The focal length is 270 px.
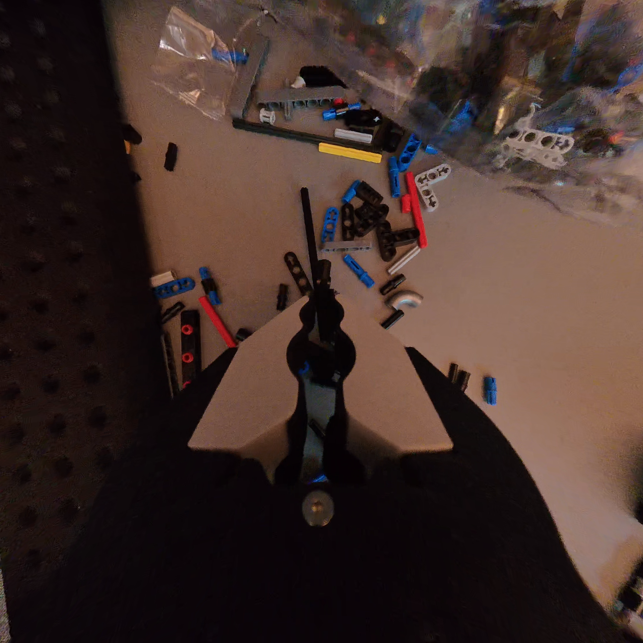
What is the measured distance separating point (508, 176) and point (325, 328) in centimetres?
13.3

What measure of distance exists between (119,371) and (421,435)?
0.491 ft

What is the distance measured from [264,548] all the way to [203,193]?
0.599 ft

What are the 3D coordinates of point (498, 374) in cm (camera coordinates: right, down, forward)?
(10.4, 3.1, 15.7)

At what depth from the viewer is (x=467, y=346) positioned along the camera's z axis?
15.9 centimetres

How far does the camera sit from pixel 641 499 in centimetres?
15.0

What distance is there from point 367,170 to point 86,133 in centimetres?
16.1

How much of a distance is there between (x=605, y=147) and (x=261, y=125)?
166 millimetres

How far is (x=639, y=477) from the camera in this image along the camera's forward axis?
152 millimetres

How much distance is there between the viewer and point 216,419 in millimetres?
69

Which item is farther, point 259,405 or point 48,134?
point 48,134

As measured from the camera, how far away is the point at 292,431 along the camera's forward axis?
7.0 cm

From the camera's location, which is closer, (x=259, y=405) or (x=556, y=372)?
(x=259, y=405)

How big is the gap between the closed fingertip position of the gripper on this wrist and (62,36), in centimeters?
20.8

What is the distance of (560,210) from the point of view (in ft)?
0.54

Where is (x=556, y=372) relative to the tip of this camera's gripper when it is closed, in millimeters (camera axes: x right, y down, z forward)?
(136, 44, 5)

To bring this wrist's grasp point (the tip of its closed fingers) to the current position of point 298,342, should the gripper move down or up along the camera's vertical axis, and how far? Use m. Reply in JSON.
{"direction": "down", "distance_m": 0.023}

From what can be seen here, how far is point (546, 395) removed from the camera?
15.6 cm

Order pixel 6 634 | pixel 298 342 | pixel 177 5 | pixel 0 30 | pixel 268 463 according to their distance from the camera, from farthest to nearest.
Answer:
pixel 177 5 → pixel 0 30 → pixel 6 634 → pixel 298 342 → pixel 268 463

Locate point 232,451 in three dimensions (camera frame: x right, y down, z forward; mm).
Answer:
(-21, 30, 63)

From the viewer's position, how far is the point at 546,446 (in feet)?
0.51

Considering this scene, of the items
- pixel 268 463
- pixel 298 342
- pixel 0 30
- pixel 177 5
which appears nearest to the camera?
pixel 268 463

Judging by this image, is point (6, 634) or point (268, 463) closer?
point (268, 463)

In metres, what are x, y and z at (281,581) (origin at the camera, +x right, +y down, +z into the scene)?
(-0.006, 0.040, 0.041)

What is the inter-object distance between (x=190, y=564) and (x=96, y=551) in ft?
0.06

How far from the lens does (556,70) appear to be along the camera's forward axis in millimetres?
83

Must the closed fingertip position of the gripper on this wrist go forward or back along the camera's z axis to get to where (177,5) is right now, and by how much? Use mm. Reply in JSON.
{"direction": "forward", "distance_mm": 25}
